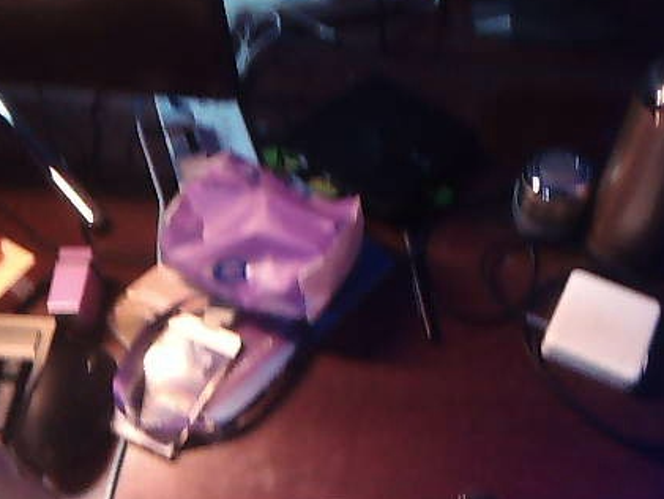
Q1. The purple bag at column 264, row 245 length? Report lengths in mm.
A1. 147 mm

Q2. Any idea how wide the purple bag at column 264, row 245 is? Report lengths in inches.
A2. 4.1 in

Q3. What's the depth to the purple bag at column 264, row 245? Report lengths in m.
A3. 0.545 m

